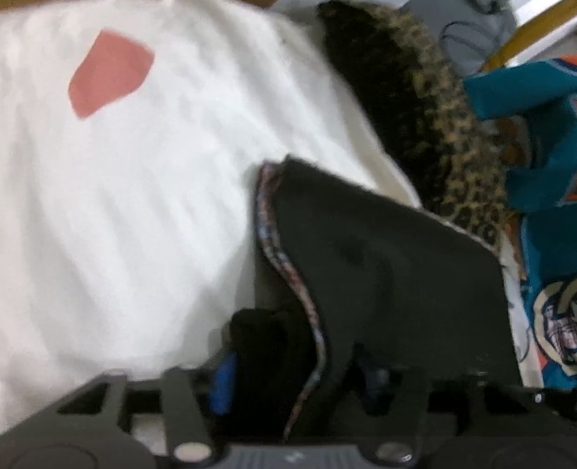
Measured from the camera, the point at column 230, row 11 is 24.5 centimeters away.
The z-distance from the camera to the point at column 309, row 72 is 28.8 centimeters.
When the point at column 27, row 287 and the point at column 269, row 459 are compared by distance to the camera, the closer is the point at column 269, row 459.
